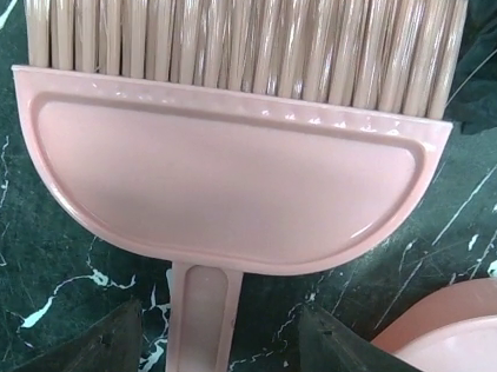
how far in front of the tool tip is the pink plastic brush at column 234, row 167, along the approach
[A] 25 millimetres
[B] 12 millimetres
A
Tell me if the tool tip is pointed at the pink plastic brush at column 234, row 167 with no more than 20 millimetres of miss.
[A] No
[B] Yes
A
